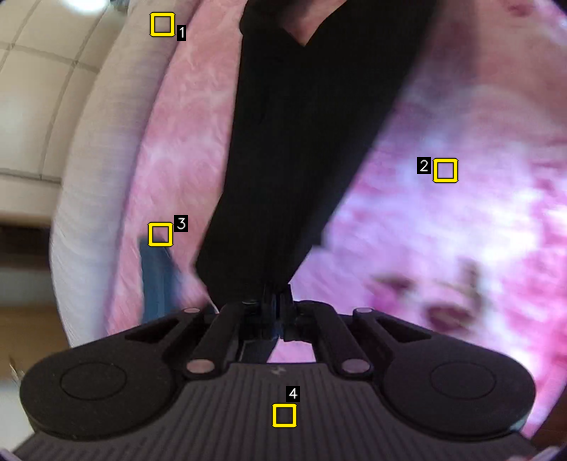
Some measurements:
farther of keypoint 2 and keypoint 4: keypoint 2
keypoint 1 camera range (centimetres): 49
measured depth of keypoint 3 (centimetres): 47
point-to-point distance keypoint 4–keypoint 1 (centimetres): 81
